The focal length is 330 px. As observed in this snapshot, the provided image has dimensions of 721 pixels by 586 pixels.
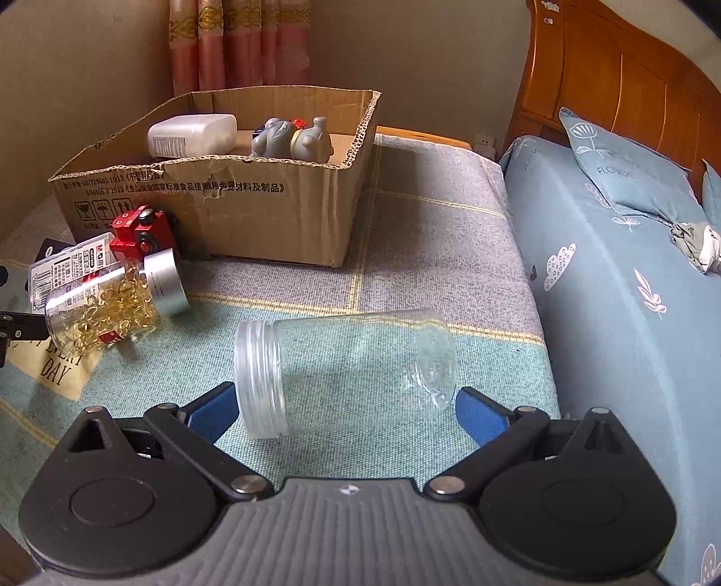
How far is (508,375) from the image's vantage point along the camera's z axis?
0.183 metres

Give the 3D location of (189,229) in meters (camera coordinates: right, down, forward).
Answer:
(-0.109, -0.055, 0.208)

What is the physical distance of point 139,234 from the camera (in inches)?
6.94

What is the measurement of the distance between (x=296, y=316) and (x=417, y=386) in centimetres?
8.3

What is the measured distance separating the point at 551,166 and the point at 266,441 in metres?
0.936

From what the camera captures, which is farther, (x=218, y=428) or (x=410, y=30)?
(x=410, y=30)

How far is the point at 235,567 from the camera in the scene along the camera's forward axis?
0.115 feet

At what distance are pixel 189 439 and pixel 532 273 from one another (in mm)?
848

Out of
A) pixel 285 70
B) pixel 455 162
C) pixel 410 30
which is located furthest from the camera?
pixel 410 30

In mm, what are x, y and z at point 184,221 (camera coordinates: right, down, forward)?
(-111, -60, 203)

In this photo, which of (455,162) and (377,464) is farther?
(455,162)

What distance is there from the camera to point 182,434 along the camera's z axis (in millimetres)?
73

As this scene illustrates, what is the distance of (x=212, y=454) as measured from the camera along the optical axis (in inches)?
2.61

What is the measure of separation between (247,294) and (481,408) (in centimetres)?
15.9

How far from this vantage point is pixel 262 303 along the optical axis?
0.208 m

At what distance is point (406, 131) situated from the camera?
1.415ft

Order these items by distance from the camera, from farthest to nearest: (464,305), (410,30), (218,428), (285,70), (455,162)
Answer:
(410,30), (285,70), (455,162), (464,305), (218,428)

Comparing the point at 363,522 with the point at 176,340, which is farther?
the point at 176,340

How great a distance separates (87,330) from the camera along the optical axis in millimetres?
160

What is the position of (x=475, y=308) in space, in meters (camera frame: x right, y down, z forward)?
(0.086, -0.001, 0.216)

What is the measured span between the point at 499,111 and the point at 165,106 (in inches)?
46.44

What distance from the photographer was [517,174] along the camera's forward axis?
88.5cm

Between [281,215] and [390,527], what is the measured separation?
18.0 cm
